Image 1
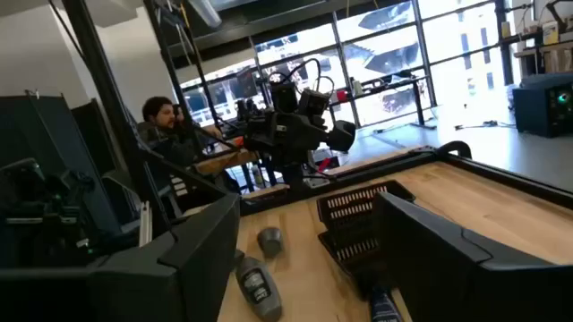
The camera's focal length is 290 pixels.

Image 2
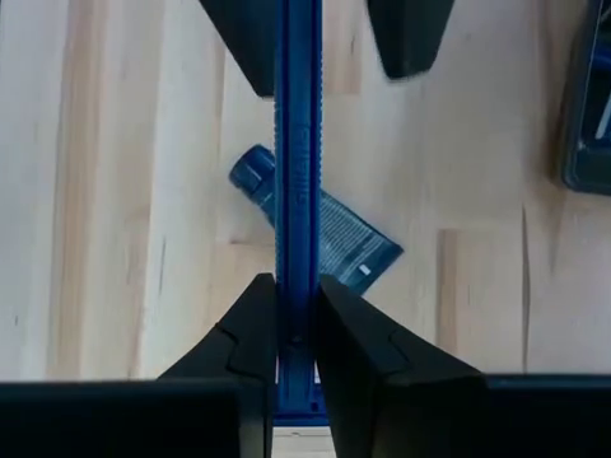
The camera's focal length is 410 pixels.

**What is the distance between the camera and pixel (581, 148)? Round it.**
0.2 m

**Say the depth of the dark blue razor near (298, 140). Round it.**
0.1 m

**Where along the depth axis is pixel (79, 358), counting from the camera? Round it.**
0.3 m

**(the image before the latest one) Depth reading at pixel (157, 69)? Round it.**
2.8 m

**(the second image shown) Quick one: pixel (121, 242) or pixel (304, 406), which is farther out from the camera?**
pixel (121, 242)

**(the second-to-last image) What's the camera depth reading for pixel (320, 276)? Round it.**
0.4 m

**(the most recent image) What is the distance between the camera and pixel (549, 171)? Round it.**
0.2 m

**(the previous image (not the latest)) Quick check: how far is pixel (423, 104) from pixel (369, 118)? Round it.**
0.8 m

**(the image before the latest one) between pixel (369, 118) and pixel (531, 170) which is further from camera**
pixel (369, 118)

